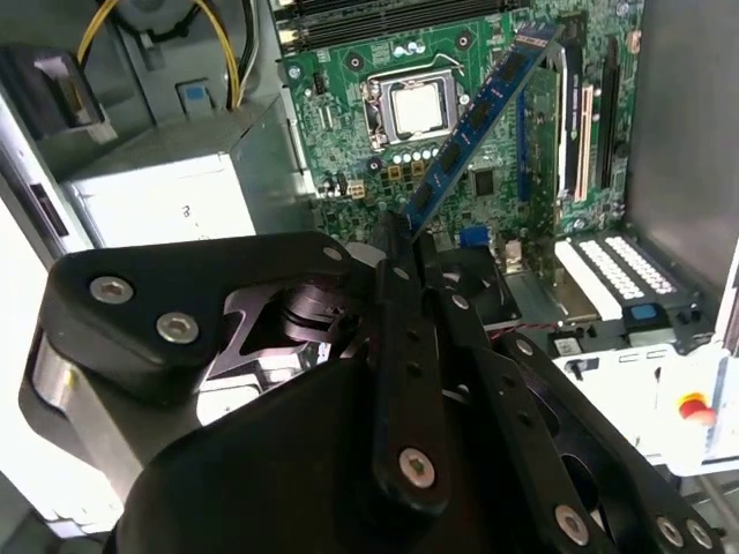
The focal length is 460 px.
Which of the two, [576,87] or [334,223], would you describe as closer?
[576,87]

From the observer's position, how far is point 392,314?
0.100m

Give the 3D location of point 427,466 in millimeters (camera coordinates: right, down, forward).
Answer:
(9, 29, 67)

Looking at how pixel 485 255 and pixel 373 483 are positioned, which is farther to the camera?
pixel 485 255

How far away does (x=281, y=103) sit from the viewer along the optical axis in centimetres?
33.1

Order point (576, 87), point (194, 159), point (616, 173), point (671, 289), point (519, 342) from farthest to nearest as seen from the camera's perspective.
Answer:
point (616, 173) > point (671, 289) > point (576, 87) > point (194, 159) > point (519, 342)

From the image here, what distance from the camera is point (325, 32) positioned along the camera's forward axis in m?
0.303

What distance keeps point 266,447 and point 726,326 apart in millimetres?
273

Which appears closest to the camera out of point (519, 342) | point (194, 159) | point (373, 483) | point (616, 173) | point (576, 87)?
point (373, 483)

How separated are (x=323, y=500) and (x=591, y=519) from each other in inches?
1.64

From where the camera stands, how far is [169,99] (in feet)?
1.108

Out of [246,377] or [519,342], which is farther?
[246,377]

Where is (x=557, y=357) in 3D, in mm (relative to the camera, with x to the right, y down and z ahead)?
(104, 46, 251)

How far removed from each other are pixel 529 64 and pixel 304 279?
0.107 metres

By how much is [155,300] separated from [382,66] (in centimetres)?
28.5

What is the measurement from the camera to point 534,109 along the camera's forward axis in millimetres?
300

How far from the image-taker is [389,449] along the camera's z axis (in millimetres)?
67

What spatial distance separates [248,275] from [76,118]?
163 mm

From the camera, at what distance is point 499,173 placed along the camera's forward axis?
1.172 ft

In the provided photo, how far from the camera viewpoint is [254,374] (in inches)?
10.36

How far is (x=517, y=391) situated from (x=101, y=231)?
0.700ft

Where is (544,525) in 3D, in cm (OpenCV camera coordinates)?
(2.5, 3.6, 6.4)

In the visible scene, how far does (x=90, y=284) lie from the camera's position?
7.4 cm
